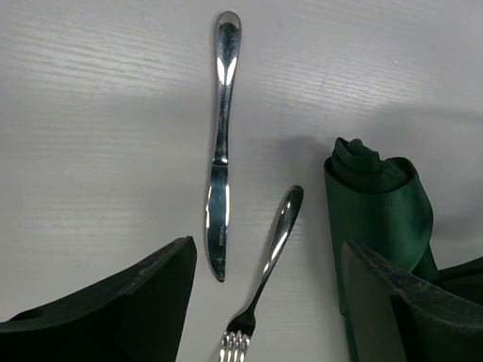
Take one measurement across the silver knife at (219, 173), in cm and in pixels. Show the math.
True span: about 18.3 cm
Edge pixels: (214, 274), (229, 11)
Span in the image = sqrt((229 - 214)^2 + (274 - 11)^2) = 263 px
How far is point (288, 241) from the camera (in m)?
0.292
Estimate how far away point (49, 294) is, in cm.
25.3
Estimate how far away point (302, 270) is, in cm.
30.2
